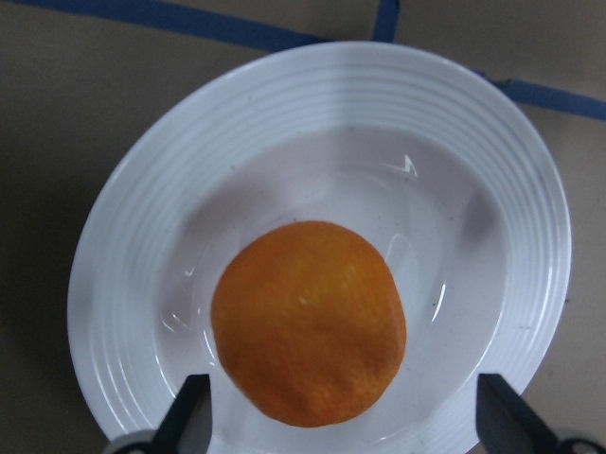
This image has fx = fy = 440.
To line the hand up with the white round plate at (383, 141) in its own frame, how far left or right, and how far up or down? It's 0.8 inches right and 3.6 inches up.
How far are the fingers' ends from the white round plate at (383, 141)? Distance is 3.8 inches.
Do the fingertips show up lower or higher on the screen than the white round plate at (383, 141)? In the picture, the fingertips appear lower than the white round plate at (383, 141).
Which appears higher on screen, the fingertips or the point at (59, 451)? The fingertips are higher in the photo.
